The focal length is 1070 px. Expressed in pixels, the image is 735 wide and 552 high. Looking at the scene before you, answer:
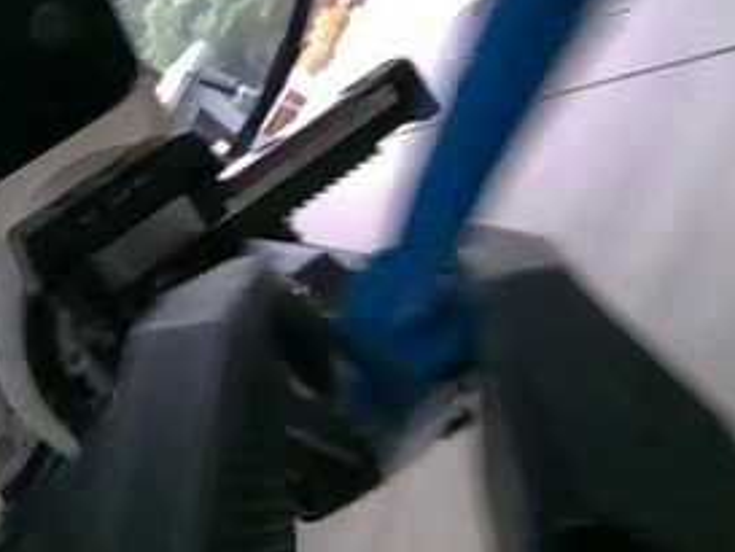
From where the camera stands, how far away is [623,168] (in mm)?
347

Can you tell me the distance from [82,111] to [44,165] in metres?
0.01

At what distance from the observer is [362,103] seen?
19.2cm

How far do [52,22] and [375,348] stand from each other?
3.85 inches

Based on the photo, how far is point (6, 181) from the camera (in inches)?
6.70

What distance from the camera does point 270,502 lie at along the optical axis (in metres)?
0.08

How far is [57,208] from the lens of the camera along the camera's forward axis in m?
0.17

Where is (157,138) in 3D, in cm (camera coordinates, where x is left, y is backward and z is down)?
(3.7, -18.3, -2.4)

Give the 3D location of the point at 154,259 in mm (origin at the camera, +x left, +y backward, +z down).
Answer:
(36, -175, -3)

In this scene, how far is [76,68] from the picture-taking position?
169mm

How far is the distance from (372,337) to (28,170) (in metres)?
0.10

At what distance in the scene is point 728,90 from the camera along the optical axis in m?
0.33

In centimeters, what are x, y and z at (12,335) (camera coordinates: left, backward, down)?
(6.2, -18.2, 1.0)

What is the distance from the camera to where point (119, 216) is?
0.562ft

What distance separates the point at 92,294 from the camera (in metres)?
0.17

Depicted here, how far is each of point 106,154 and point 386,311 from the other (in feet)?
0.33
